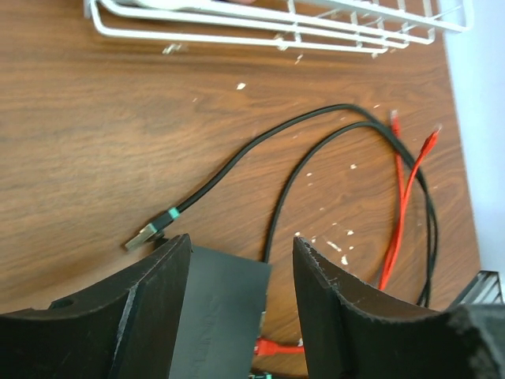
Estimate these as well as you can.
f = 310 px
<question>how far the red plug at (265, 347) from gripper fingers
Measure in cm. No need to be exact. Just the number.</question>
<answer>17</answer>
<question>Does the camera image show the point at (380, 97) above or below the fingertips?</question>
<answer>above</answer>
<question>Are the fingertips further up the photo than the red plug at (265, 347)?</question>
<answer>yes</answer>
